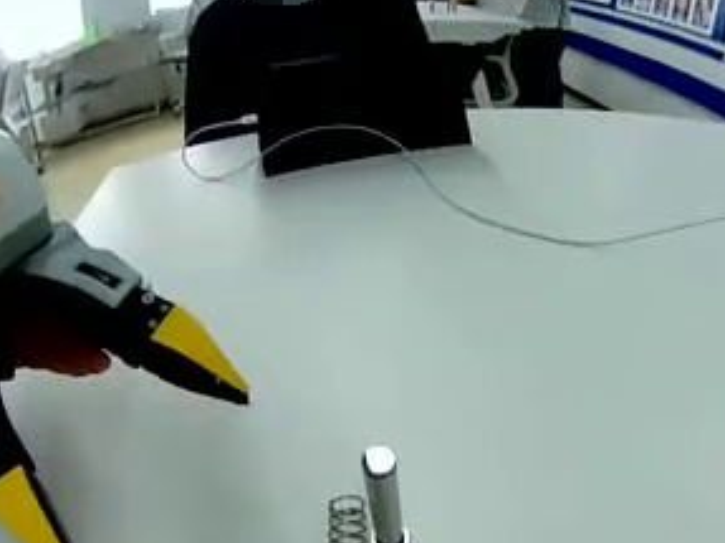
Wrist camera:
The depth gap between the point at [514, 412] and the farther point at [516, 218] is 177 mm.
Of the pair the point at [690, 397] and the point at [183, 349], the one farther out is the point at [690, 397].
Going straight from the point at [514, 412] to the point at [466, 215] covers 218 mm.
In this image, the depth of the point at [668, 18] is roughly 2567 mm.
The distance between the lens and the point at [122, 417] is 276 mm.
